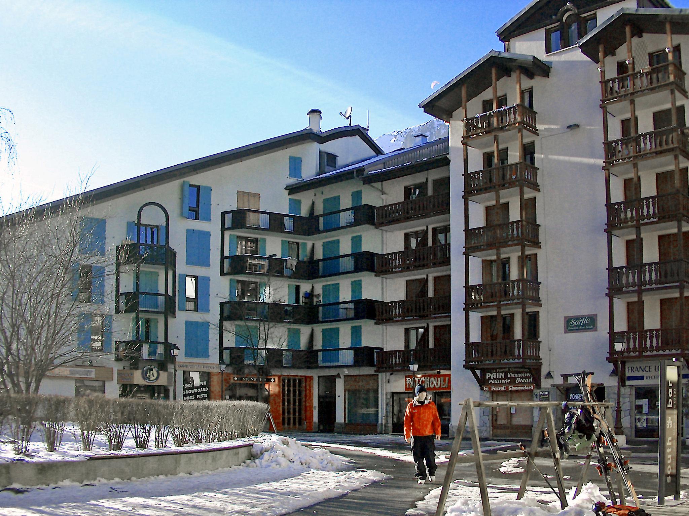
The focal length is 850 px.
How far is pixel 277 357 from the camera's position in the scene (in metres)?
45.2

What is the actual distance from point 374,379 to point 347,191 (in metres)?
10.6

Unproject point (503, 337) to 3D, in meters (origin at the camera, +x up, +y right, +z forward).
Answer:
(-3.42, 6.79, 36.56)

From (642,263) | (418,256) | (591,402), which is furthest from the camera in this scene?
(418,256)

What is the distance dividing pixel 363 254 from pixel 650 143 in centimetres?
1685

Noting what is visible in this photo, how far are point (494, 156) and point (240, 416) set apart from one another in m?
22.0

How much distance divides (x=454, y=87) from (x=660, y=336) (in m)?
14.7

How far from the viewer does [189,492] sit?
13.5m

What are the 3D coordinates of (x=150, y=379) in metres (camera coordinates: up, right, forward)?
(-5.93, -9.46, 41.75)

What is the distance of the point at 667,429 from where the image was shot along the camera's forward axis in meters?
12.0

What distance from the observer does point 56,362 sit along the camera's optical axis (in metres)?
40.1

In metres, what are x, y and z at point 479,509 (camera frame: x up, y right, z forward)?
(-3.10, 1.66, 10.53)

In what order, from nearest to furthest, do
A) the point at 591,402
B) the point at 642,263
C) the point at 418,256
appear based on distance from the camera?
the point at 591,402
the point at 642,263
the point at 418,256

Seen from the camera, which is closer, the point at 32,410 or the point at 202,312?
the point at 32,410

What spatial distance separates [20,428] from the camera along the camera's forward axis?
47.0 feet

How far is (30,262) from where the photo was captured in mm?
23141

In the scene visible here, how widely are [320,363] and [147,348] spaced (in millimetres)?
9295

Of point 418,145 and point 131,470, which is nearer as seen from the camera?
point 131,470

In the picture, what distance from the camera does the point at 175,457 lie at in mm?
15375

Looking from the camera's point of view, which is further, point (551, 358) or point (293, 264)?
point (293, 264)

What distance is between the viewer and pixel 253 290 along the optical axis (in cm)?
4672

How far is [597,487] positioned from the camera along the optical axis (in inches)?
493

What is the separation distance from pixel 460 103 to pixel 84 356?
814 inches
